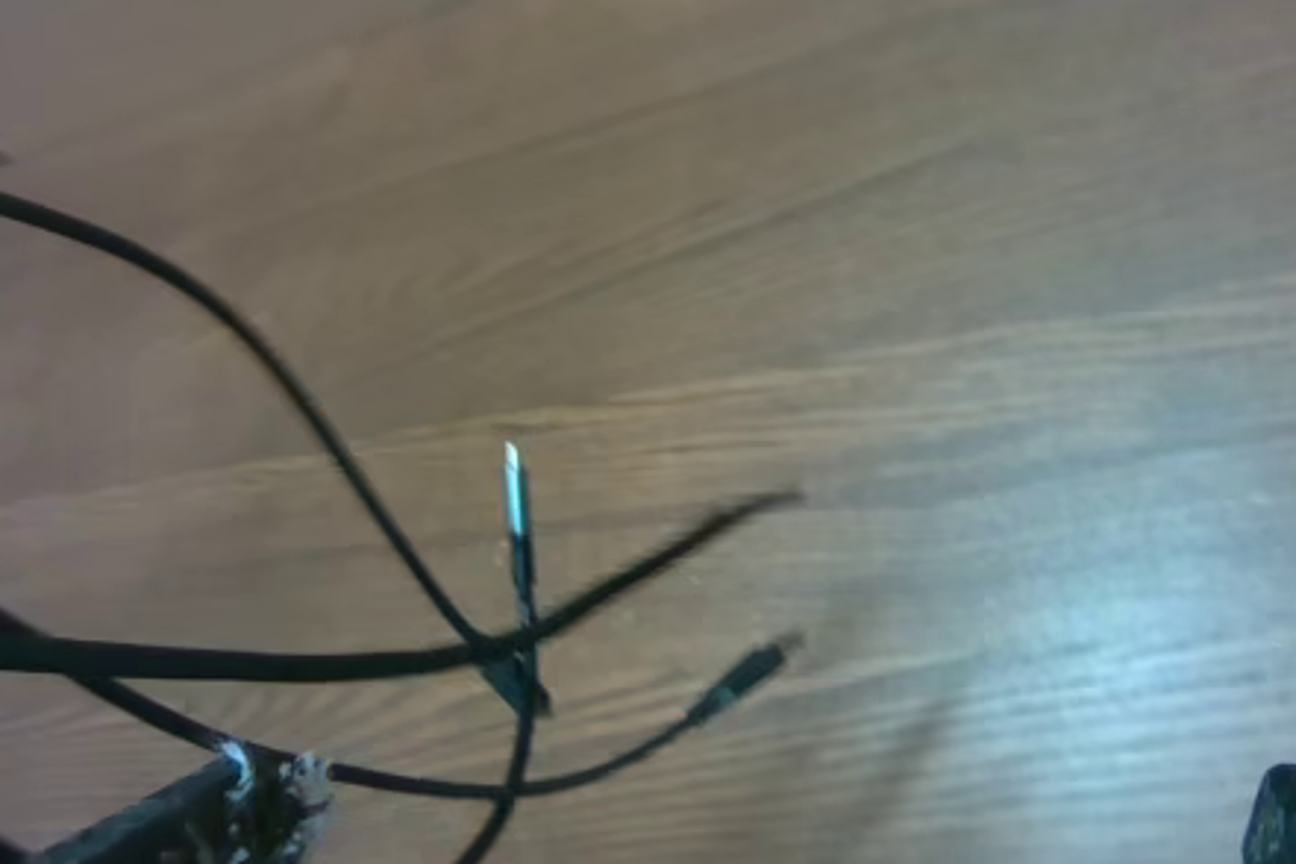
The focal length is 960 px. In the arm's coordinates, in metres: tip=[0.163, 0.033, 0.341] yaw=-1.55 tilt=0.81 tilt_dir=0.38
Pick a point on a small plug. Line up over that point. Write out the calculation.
Small plug: at (759, 665)
Where the gripper would land: (1074, 786)
Error right in the picture: about -0.150 m
Error up in the picture: about 0.057 m
Picture right, in the arm's axes = (cos(yaw), sin(yaw)) = (cos(-1.55), sin(-1.55)) = (0.021, -1.000)
Picture up, in the arm's axes = (-sin(yaw), cos(yaw)) = (1.000, 0.021)
Move = error right * picture right + error up * picture up = -0.150 * (0.021, -1.000) + 0.057 * (1.000, 0.021) = (0.054, 0.151) m
Goal = tip + move = (0.163, 0.033) + (0.054, 0.151) = (0.217, 0.184) m
Length of the move = sqrt(0.054^2 + 0.151^2) = 0.160 m
Lined up before the move (within 0.02 m)? 0.160 >= 0.02, so no
